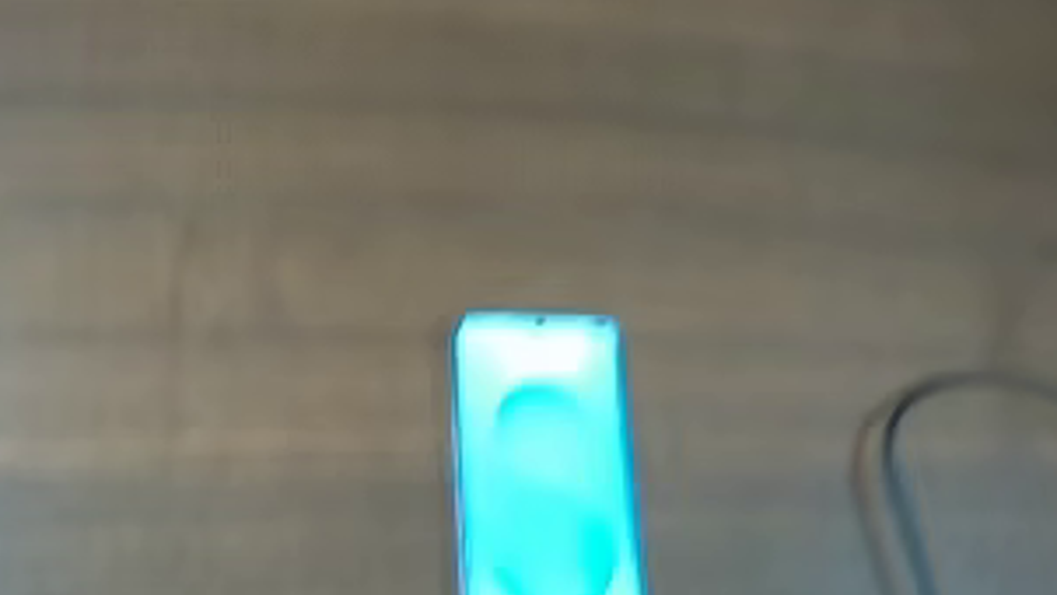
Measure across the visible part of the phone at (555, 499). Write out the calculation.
Actual size ≈ 7.2 cm
Edge pixels: (457, 506), (636, 495)
Apparent size = √((636 - 457)² + (506 - 495)²) = 179 px
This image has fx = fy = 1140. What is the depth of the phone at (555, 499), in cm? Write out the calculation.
Depth = focal length · actual size / apparent size = 1140 · 7.2 / 179 = 45.9 cm
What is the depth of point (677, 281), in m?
0.492
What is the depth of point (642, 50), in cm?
52.2
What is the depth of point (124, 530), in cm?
40.7
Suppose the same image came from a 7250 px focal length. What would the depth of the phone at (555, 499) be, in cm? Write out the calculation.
Depth = focal length · actual size / apparent size = 7250 · 7.2 / 179 = 291.6 cm
